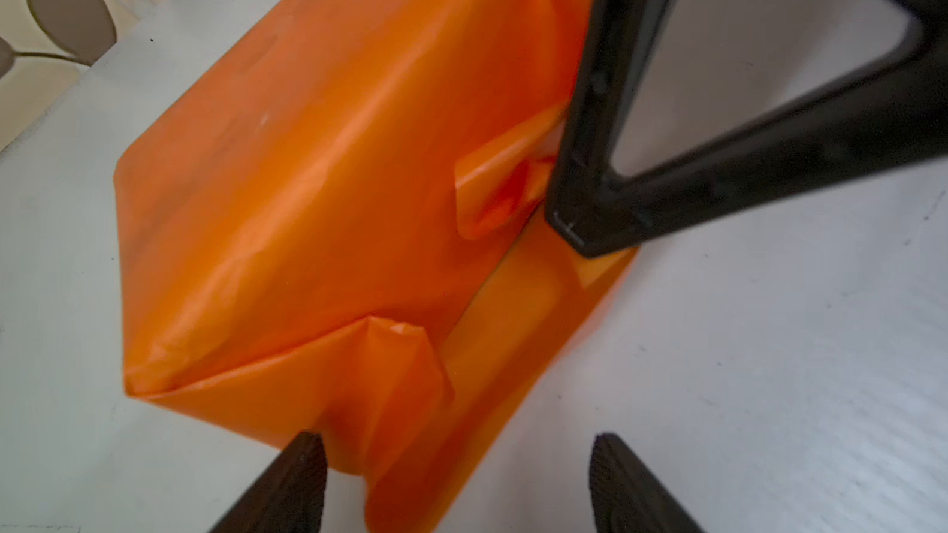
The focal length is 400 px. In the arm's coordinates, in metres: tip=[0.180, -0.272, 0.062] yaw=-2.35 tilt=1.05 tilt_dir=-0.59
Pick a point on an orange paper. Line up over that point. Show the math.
Orange paper: pixel (349, 297)
Where the gripper would land: (505, 466)
Error right in the picture ≈ -0.022 m
Error up in the picture ≈ 0.033 m
Picture right, in the arm's axes = (cos(yaw), sin(yaw)) = (cos(-2.35), sin(-2.35)) = (-0.703, -0.711)
Picture up, in the arm's axes = (-sin(yaw), cos(yaw)) = (0.711, -0.703)
Move = error right * picture right + error up * picture up = -0.022 * (-0.703, -0.711) + 0.033 * (0.711, -0.703) = (0.039, -0.008) m
Target = tip + move = (0.180, -0.272) + (0.039, -0.008) = (0.219, -0.280) m
Distance to move = sqrt(0.039^2 + (-0.008)^2) = 0.040 m
Already lined up (within 0.02 m)? 0.040 >= 0.02, so no
